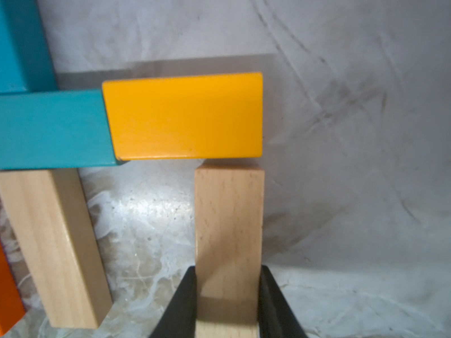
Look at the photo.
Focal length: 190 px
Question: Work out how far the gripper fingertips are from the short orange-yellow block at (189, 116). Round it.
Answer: 0.07 meters

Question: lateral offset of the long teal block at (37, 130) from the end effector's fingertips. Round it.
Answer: left 0.08 meters

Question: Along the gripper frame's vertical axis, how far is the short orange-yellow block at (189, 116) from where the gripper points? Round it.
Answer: up 0.07 meters

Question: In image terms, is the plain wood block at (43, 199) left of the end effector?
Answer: yep

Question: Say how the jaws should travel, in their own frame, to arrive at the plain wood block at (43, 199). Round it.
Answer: left 0.09 meters; up 0.04 meters; forward 0.01 meters

